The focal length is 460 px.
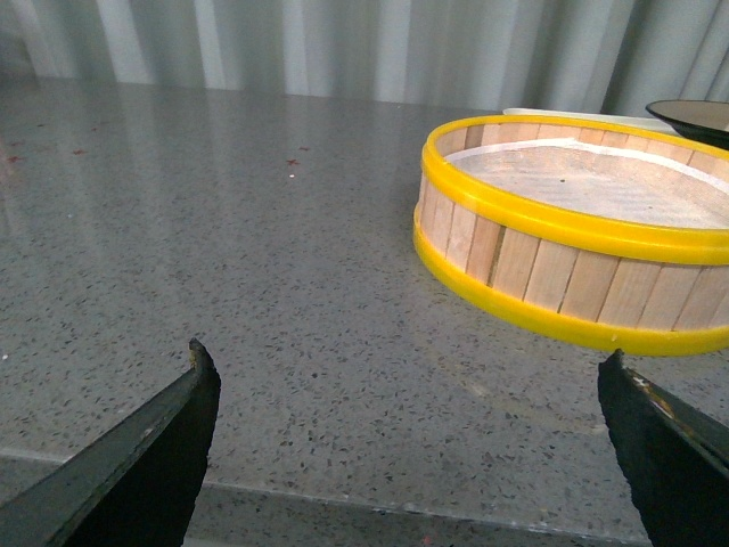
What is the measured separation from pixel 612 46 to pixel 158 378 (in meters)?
0.76

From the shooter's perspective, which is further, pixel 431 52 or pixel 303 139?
pixel 431 52

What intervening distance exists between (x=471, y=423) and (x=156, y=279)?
0.19m

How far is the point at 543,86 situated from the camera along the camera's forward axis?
28.56 inches

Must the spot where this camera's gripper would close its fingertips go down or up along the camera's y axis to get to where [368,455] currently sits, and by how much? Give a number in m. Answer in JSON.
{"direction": "down", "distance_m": 0.044}

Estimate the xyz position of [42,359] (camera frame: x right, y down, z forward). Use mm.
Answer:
(-146, 36, 204)

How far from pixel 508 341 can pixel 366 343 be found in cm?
7.2

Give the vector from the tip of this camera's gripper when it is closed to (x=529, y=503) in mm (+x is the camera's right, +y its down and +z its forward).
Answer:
(48, 55, 53)

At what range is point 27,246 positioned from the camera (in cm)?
29.0

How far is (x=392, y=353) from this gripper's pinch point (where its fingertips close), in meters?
0.12

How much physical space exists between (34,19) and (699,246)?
3.107 ft

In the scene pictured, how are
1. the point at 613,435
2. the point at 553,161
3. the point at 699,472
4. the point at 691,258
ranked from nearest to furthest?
the point at 699,472
the point at 613,435
the point at 691,258
the point at 553,161

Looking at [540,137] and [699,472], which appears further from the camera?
[540,137]

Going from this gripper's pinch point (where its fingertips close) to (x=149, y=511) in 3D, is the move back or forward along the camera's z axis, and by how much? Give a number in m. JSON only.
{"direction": "back", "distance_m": 0.029}

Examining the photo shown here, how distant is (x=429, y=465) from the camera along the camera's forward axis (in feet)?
0.55

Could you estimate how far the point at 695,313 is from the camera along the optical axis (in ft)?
0.70

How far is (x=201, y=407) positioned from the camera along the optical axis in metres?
0.09

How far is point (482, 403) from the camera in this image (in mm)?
193

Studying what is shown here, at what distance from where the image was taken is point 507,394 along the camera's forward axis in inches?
7.79

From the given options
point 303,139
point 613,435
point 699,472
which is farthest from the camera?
point 303,139

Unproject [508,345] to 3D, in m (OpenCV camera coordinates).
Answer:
(0.072, 0.033, 0.227)

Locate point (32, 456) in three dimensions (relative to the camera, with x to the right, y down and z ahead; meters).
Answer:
(-0.120, 0.063, 0.162)

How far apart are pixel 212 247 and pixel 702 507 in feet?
0.92

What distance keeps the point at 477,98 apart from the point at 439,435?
67.7cm

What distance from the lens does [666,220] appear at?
0.30m

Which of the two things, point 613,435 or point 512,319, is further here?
point 512,319

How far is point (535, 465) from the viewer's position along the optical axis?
16.8 centimetres
